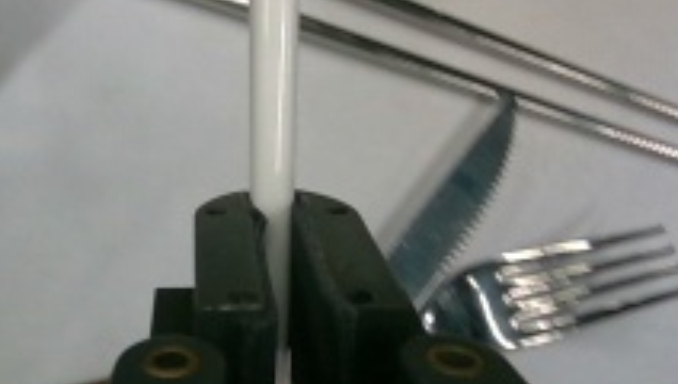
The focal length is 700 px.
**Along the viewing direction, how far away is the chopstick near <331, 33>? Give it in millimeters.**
Roughly 207 mm from the viewpoint.

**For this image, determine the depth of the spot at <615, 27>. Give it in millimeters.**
Somewhere near 234 mm.

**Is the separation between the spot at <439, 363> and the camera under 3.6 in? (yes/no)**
Yes.

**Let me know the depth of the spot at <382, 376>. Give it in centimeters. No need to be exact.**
Depth: 8 cm.

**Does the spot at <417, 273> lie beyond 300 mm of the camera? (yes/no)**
No.

